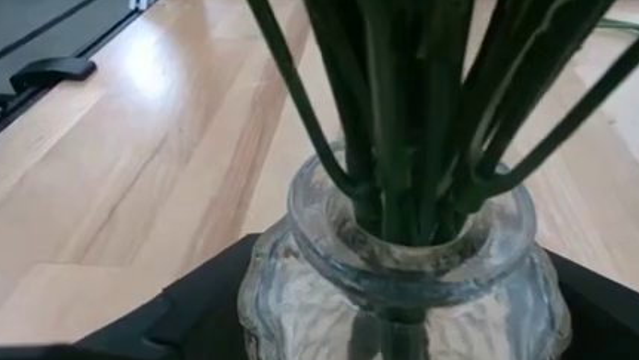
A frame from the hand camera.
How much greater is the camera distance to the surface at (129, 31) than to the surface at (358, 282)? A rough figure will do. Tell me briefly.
40 cm behind.
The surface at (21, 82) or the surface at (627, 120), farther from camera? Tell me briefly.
Farther: the surface at (21, 82)
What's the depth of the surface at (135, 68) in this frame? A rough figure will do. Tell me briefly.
The camera is 41 cm from the surface at (135, 68).
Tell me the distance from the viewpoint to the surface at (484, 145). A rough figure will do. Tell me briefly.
Roughly 6 cm.
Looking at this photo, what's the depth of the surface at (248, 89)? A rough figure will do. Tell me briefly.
Roughly 38 cm.
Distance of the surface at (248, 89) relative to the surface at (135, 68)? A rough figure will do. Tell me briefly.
11 cm or so.
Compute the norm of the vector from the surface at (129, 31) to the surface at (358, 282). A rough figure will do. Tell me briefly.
Straight line: 47 cm.
